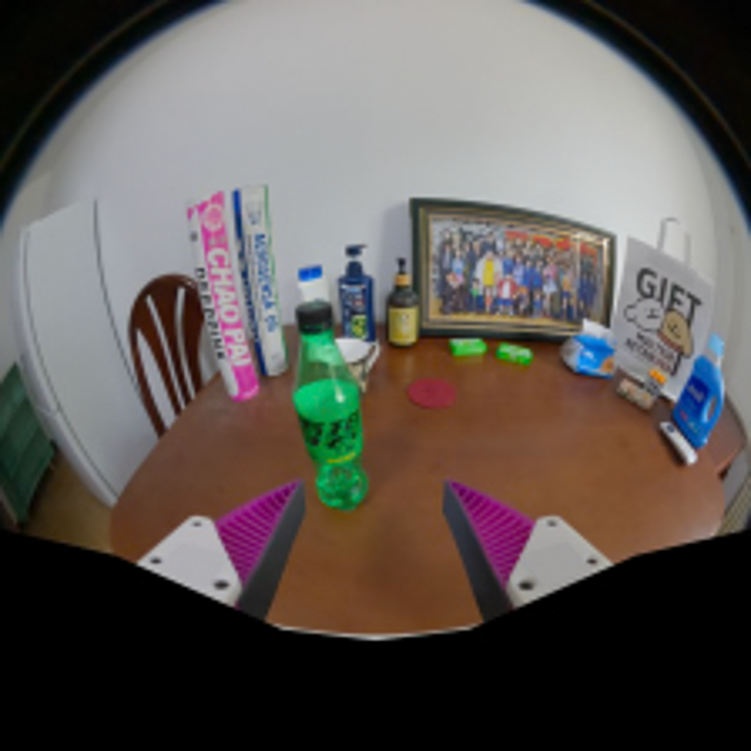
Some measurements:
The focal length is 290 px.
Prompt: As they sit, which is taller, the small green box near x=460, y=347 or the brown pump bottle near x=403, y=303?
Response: The brown pump bottle

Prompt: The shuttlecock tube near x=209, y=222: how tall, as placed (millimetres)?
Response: 364 millimetres

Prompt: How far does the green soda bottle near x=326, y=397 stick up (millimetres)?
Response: 244 millimetres

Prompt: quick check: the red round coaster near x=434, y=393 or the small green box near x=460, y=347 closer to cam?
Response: The red round coaster

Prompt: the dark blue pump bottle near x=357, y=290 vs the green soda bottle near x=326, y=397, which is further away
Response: The dark blue pump bottle

